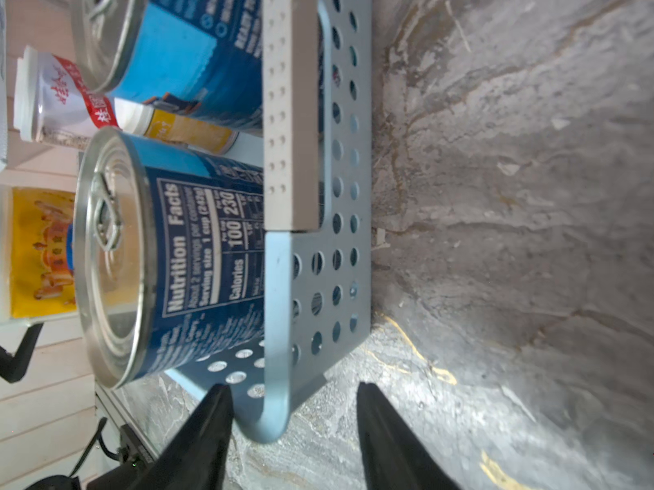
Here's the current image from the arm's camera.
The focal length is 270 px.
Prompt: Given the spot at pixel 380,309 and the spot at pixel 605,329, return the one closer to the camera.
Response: the spot at pixel 605,329

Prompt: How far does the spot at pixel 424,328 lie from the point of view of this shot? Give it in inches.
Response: 5.5 inches

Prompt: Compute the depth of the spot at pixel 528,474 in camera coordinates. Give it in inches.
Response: 4.6 inches

